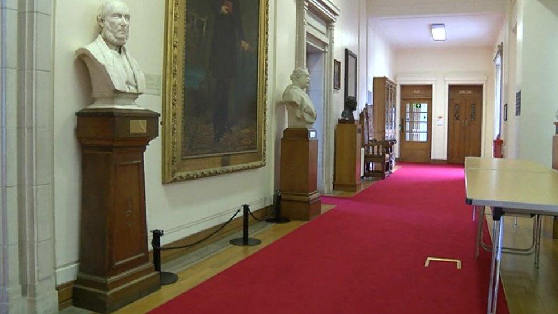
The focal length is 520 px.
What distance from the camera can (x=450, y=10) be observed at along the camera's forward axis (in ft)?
40.2

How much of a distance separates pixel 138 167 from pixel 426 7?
1056 centimetres

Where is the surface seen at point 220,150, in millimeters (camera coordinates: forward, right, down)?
(5324, -594, -70)

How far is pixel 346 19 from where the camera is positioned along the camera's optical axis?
10.5 m

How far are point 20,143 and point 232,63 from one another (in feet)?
9.13

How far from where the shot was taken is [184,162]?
15.3 feet

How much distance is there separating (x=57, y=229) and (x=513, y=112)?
9579mm

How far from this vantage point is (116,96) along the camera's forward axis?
3439 mm

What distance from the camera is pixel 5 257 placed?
9.94 feet

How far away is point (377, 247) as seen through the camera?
523cm

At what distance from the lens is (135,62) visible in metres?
3.68

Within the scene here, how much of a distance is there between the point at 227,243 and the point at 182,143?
123cm

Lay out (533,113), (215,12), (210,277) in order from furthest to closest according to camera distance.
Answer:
(533,113)
(215,12)
(210,277)

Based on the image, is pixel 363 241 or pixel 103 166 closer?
pixel 103 166

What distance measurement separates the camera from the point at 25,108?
120 inches

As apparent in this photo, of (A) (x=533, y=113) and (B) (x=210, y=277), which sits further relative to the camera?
(A) (x=533, y=113)

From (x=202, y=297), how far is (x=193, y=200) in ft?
4.70

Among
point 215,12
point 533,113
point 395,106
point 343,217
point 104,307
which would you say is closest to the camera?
point 104,307

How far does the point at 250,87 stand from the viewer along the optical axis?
5938mm

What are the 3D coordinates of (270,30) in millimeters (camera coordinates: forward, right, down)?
(6523, -111, -1593)

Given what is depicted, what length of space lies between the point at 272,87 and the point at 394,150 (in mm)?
11582

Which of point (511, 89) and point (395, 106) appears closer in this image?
point (511, 89)

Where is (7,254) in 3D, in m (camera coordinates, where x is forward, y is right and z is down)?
(3.02, -1.58, 0.57)
